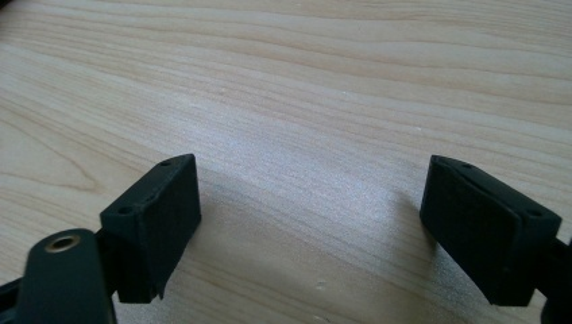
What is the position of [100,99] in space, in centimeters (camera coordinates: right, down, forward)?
(-8.0, -2.7, 12.6)

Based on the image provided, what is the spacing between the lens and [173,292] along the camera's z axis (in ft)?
0.299

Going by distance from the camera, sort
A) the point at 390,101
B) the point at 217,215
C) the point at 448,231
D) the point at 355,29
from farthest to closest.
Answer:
the point at 355,29, the point at 390,101, the point at 217,215, the point at 448,231

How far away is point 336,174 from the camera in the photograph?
0.362 feet

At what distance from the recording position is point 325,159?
0.113 m

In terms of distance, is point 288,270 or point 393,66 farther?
point 393,66

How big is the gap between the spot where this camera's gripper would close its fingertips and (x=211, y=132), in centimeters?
4.3

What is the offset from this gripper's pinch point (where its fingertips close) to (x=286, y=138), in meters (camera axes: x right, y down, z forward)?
(-0.008, -0.016, 0.005)

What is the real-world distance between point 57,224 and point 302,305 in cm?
8.8

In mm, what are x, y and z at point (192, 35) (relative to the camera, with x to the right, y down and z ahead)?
(-46, -62, 145)

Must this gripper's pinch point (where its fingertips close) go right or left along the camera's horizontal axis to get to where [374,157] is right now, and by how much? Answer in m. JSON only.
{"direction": "right", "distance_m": 0.026}

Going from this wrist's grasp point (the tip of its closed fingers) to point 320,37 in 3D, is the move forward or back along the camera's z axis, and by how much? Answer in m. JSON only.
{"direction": "forward", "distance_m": 0.032}

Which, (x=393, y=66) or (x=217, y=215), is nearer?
(x=217, y=215)

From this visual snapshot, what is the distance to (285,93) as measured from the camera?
0.420ft

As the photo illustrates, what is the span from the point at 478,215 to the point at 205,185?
84 millimetres

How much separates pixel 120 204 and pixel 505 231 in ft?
0.266

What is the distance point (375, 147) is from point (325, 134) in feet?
0.067

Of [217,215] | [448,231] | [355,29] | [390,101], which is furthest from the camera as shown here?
[355,29]

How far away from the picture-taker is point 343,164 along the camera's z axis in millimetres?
112

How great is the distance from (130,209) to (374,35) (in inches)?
5.34

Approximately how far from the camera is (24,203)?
10.4 centimetres

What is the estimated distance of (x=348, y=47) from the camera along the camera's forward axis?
14.2cm

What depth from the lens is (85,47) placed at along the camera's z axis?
0.461 feet

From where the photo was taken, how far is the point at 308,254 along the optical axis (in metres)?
0.097

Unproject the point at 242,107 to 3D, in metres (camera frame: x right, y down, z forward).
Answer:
(-0.018, -0.023, 0.124)

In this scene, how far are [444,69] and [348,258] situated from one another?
0.327ft

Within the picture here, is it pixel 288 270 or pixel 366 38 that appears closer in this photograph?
pixel 288 270
